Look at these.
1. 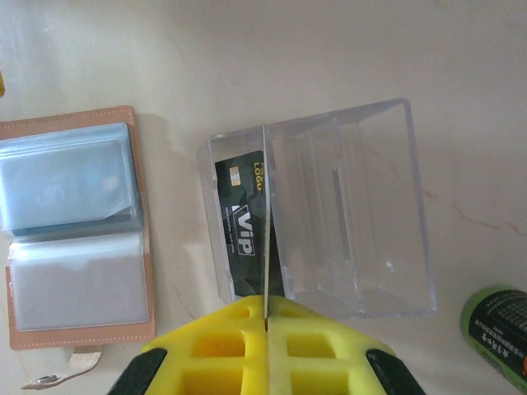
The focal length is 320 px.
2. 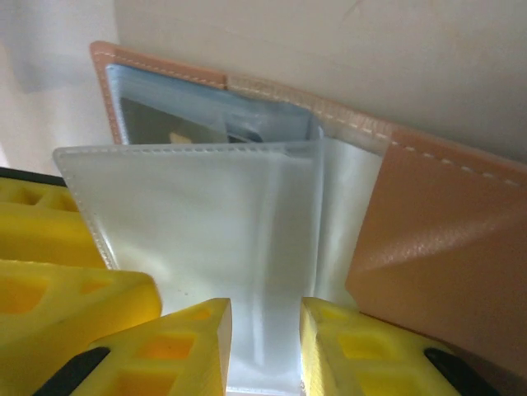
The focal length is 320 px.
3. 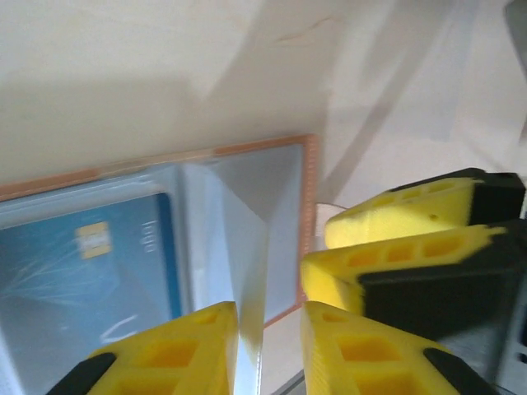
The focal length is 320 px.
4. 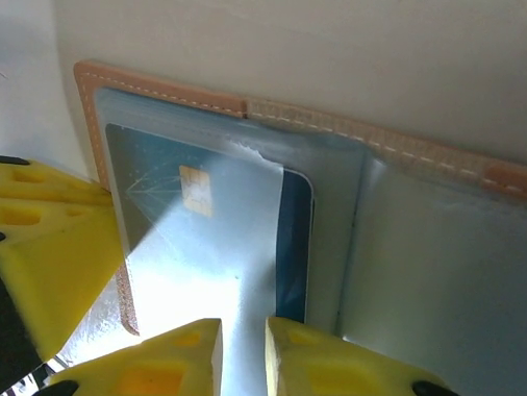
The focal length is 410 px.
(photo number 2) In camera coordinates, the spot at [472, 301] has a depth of 6 cm.
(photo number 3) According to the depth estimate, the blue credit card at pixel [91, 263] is 10 cm from the camera.
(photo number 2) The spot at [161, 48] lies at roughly 9 cm from the camera.
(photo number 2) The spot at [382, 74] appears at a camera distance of 6 cm.
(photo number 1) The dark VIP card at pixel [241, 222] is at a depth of 19 cm.
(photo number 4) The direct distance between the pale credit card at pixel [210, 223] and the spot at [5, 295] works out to 5 cm.
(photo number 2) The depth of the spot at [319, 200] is 7 cm.
